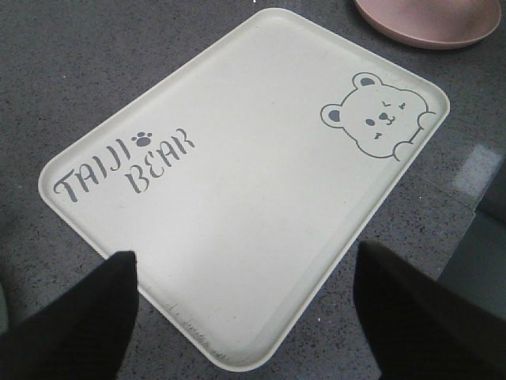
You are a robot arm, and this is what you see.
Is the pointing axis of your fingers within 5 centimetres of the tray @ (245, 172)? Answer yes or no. No.
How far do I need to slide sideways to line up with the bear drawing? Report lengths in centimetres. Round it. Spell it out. Right by sixteen centimetres.
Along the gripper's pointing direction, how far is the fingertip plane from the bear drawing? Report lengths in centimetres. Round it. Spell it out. Thirty-two centimetres.
